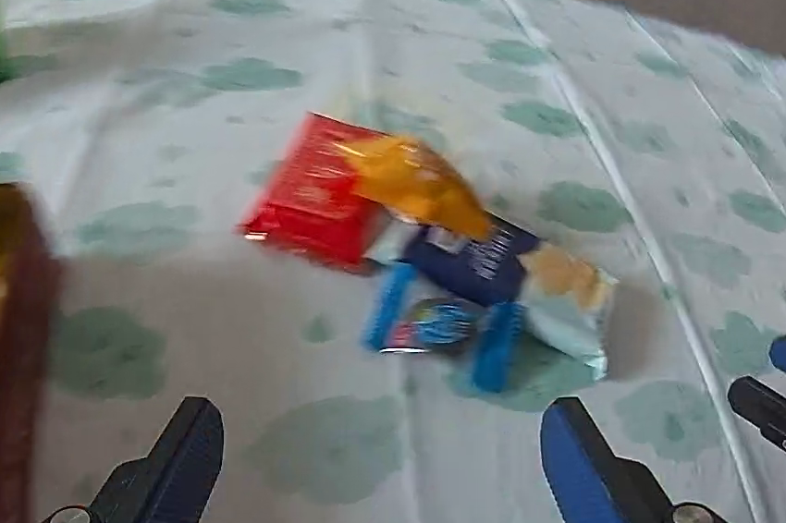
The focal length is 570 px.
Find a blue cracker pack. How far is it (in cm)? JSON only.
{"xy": [565, 307], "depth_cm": 26.2}
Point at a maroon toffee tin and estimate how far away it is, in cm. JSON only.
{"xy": [17, 362], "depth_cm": 18.1}
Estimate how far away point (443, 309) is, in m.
0.244
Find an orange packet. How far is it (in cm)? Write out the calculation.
Pixel: (422, 187)
Edge pixels: (342, 141), (492, 226)
Size in pixels = √((492 − 342)² + (226 − 141)²) = 172 px
Real size ≈ 8.7 cm
Distance from the camera = focal length × real size ÷ size in pixels = 570 × 8.7 ÷ 172 = 28.8 cm
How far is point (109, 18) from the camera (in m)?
0.408
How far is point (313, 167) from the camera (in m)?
0.302
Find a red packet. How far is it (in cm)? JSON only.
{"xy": [306, 196], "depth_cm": 28.6}
